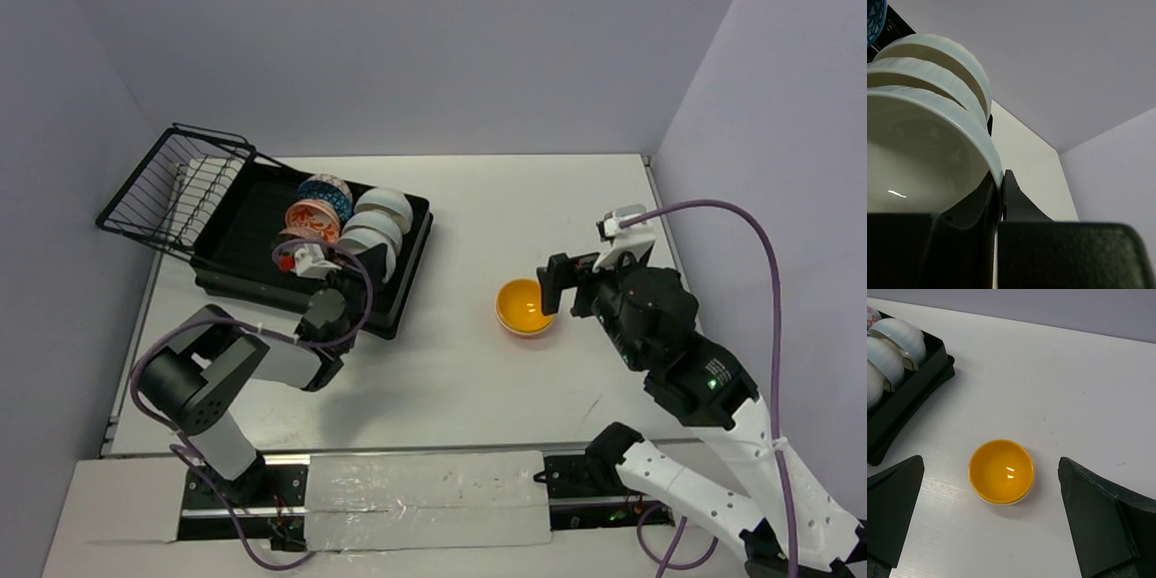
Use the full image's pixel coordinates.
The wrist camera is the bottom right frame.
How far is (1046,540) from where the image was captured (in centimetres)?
42.2

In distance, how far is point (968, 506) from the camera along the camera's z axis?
1.448 ft

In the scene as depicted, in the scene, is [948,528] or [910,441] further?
[910,441]

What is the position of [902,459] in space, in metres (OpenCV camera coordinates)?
(-0.226, 0.053, 0.476)

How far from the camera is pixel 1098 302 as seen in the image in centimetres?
57.6

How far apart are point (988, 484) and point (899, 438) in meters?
0.225

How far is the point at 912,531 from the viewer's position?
417 mm

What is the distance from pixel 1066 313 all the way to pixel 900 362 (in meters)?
0.436

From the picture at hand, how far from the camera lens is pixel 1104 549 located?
8.7 centimetres

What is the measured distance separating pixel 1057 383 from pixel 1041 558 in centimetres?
37.8

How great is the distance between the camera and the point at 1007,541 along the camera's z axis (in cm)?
41.8

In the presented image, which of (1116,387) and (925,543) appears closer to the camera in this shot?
(925,543)

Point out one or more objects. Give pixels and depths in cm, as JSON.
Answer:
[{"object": "yellow bowl", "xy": [1000, 471], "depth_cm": 44.2}]

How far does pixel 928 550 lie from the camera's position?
406 millimetres

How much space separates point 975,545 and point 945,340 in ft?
1.665

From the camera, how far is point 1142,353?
626 millimetres

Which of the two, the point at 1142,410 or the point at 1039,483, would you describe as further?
the point at 1142,410

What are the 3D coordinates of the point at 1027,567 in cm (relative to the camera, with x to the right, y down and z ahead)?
(2.7, 22.7, 40.2)
